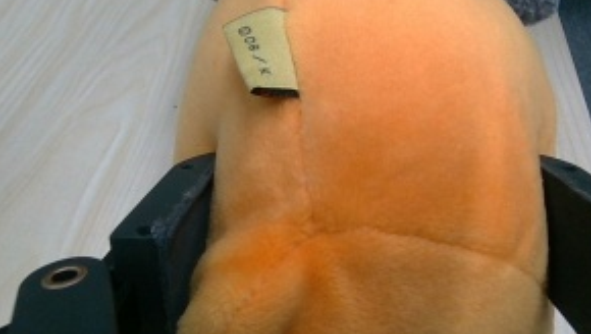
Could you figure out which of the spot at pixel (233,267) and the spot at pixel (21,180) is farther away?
the spot at pixel (21,180)
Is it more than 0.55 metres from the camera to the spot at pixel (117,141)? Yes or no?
no
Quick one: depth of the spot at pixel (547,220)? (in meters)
0.084 metres
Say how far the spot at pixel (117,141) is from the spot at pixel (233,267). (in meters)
0.171 metres
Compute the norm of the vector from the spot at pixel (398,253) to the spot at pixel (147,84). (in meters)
0.208 metres
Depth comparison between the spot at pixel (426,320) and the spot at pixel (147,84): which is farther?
the spot at pixel (147,84)
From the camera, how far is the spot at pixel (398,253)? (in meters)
0.068 metres
